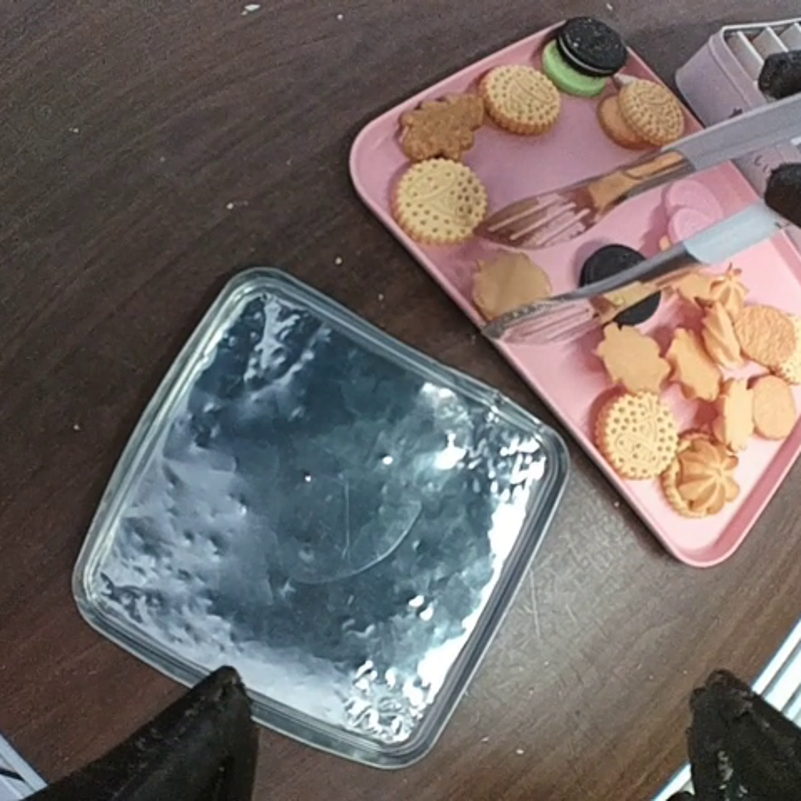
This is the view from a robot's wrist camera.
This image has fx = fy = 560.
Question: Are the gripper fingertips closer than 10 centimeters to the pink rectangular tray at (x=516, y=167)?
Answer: no

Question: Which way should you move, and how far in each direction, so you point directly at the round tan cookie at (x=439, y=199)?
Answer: 1.7 centimeters to the left, 7.6 centimeters up

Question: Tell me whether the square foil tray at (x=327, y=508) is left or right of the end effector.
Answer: left

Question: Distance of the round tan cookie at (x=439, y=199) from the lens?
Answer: about 26.4 centimeters

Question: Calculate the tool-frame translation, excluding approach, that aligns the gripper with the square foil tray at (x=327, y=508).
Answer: 6.6 centimeters to the left, 5.3 centimeters down

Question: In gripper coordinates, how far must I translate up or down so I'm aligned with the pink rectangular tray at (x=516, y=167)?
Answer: 9.3 centimeters up

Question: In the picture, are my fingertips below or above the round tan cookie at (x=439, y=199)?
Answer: below

